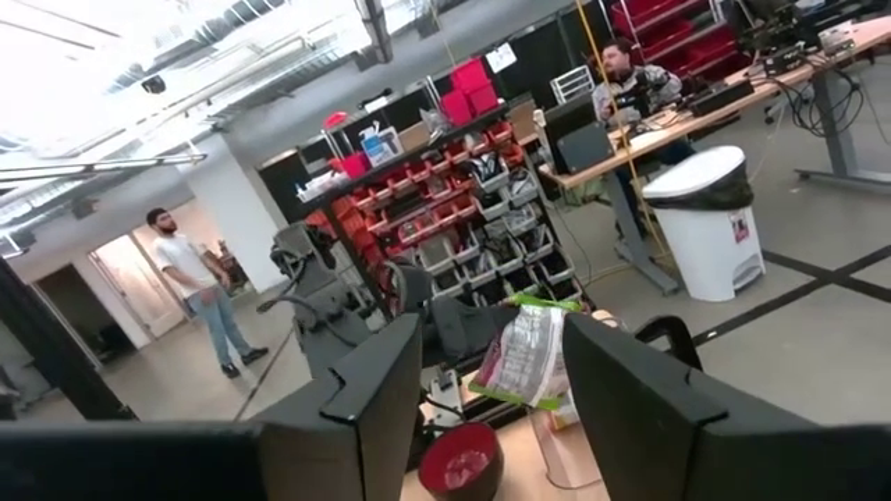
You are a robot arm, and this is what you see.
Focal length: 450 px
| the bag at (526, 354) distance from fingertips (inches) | 15.1 |
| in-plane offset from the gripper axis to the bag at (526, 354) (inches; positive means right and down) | 2.8, 8.3 |
